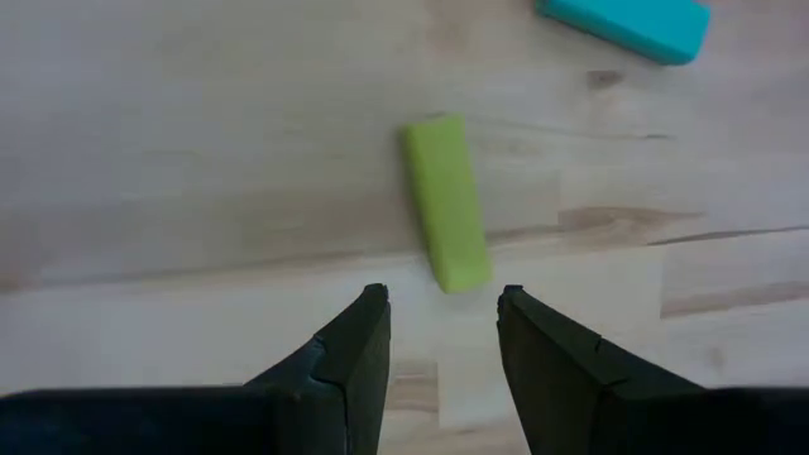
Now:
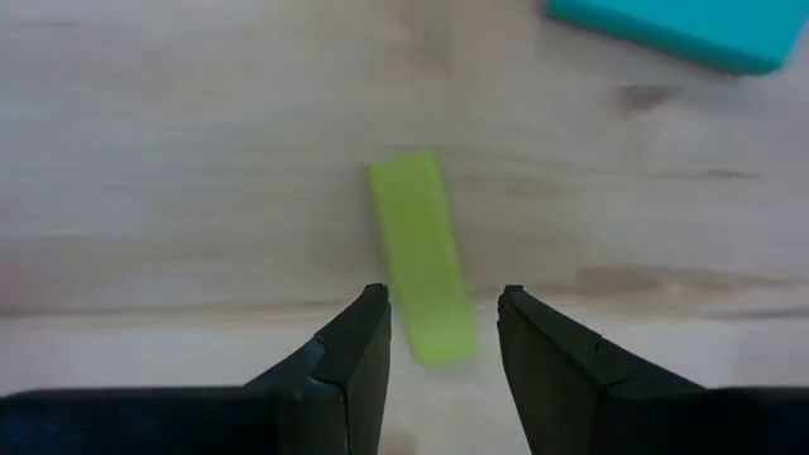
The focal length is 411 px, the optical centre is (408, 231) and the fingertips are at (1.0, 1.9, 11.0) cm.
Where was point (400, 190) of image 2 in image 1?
[435, 148]
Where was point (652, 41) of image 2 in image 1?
[612, 37]
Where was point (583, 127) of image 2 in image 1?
[560, 101]
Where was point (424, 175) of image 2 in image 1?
[453, 135]
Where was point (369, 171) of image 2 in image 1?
[408, 134]
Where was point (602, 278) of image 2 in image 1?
[574, 217]
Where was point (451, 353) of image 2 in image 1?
[475, 282]
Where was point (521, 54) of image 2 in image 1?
[517, 43]
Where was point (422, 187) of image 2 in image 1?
[452, 145]
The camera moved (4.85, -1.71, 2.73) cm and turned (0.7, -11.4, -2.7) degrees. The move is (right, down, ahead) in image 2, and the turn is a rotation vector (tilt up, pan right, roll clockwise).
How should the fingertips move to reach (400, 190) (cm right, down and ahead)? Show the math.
In image 1: (435, 148)
Lens distortion: small
With the camera's turn undone = (435, 148) rotated by (-0.7, 11.4, 2.7) degrees = (523, 154)
Disparity in x = 523 − 400 = 123 px
Pixels from centre = 523 − 408 = 115 px
Depth = (focal length × move right − pixels from centre × move ahead) / disparity = (411 × 4.85 − 115 × 2.73) / 123 = (1993.35 − 313.95) / 123 = 1679.4 / 123 = 13.7 cm
Right of the camera = (x − centre x) × depth / focal length = (400 − 408) × 13.7 / 411 = -0.3 cm
Down from the camera = (y − centre y) × depth / focal length = (190 − 231) × 13.7 / 411 = -1.4 cm
From the fingertips = (right, down, depth) − fingertips = (-0.3, -1.4, 13.7) − (1.0, 1.9, 11.0) = (-1.3, -3.3, 2.7) cm
Between the fingers? no
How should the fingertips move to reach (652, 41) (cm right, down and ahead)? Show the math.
In image 1: (612, 37)
Lens distortion: small
With the camera's turn undone = (612, 37) rotated by (-0.7, 11.4, 2.7) degrees = (736, 30)
Disparity in x = 736 − 652 = 84 px
Pixels from centre = 736 − 408 = 328 px
Depth = (focal length × move right − pixels from centre × move ahead) / disparity = (411 × 4.85 − 328 × 2.73) / 84 = (1993.35 − 895.44) / 84 = 1097.91 / 84 = 13.1 cm
Right of the camera ≈ 7.9 cm
Down from the camera ≈ -6.2 cm
From the fingertips = (right, down, depth) − fingertips = (7.9, -6.2, 13.1) − (1.0, 1.9, 11.0) = (6.9, -8.1, 2.1) cm
Between the fingers? no
